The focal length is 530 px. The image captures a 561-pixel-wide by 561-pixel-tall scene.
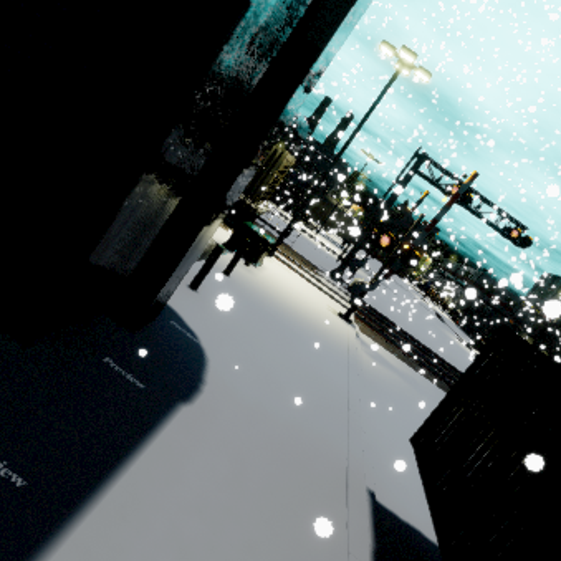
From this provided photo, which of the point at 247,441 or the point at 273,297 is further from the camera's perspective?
the point at 273,297

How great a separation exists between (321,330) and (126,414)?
11.0 m

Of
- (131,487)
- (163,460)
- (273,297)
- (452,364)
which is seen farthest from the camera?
(452,364)

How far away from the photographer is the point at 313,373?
12053 mm

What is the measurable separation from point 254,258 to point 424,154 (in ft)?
53.9

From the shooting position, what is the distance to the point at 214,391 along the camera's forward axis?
8.03 m

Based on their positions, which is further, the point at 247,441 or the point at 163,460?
the point at 247,441

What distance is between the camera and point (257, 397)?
882 cm

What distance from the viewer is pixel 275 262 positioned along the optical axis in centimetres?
2283

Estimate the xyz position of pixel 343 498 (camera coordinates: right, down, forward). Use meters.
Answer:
(0.91, 3.15, 7.56)

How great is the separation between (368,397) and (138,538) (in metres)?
10.3

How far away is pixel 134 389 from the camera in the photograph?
6.67 metres

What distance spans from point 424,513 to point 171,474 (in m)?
5.98

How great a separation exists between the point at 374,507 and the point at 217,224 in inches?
204

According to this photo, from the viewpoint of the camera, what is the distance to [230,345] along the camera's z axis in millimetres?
10267

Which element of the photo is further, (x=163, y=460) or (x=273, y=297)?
(x=273, y=297)

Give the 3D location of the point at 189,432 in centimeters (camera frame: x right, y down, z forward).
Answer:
(-112, 190, 657)

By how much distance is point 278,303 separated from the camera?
52.9 feet

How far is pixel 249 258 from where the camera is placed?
1799 centimetres

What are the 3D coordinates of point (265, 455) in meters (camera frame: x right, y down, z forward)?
(-0.20, 2.42, 7.26)

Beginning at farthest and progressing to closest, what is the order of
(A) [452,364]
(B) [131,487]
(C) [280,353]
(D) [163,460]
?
(A) [452,364]
(C) [280,353]
(D) [163,460]
(B) [131,487]

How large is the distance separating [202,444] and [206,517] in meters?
1.24

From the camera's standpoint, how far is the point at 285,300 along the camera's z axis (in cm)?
1716
